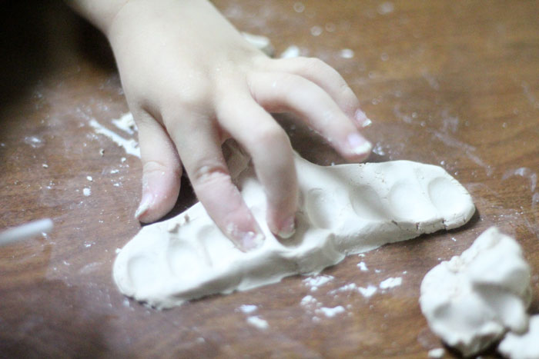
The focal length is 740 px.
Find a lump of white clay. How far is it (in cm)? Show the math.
Pixel: (314, 242)
Edges: (114, 276), (462, 187)
Apparent size = sqrt((462 - 114)^2 + (276 - 187)^2) = 359 px
Actual size: about 12.0 cm
Depth = focal length * actual size / apparent size = 740 * 12.0 / 359 = 24.7 cm
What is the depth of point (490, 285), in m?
0.220
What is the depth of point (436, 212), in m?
0.254
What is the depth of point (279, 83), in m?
0.255
